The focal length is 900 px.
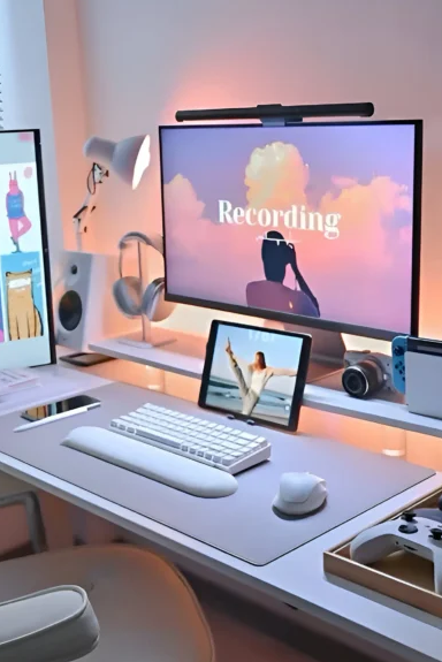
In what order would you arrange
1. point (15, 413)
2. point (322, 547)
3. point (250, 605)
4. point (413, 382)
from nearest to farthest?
point (322, 547), point (413, 382), point (15, 413), point (250, 605)

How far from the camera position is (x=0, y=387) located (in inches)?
77.8

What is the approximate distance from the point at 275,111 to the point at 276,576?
94 centimetres

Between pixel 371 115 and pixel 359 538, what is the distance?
0.85m

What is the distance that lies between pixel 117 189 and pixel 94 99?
263 mm

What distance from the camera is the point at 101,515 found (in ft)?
4.72

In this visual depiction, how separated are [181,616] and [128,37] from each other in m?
1.47

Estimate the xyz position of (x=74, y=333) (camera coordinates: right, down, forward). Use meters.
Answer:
(-0.36, 0.01, 2.22)

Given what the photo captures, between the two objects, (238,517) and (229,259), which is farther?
(229,259)

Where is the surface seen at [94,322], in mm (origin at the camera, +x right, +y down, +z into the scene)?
(-308, -20, 2196)

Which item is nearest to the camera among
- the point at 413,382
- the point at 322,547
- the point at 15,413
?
the point at 322,547

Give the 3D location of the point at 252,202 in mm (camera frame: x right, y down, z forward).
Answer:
(65, -266, 1854)

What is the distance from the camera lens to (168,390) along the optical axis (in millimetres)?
2232

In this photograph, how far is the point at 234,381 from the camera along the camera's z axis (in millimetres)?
1795

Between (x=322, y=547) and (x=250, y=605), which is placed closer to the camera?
(x=322, y=547)

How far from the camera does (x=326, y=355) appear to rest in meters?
1.85

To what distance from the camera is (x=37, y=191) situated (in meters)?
2.10

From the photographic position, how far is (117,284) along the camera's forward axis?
2156 mm

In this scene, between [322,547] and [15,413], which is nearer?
[322,547]

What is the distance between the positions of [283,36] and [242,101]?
19 cm

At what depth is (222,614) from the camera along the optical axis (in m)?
2.31

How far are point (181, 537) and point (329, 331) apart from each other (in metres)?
0.63

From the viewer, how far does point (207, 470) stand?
150cm
